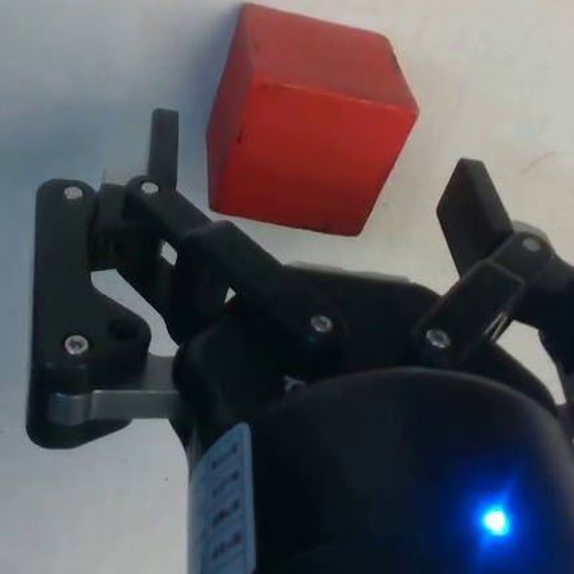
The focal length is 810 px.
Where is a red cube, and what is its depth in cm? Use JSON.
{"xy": [313, 117], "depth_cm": 23.0}
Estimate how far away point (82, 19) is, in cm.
26.6
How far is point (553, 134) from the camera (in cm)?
29.7
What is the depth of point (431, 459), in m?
0.11
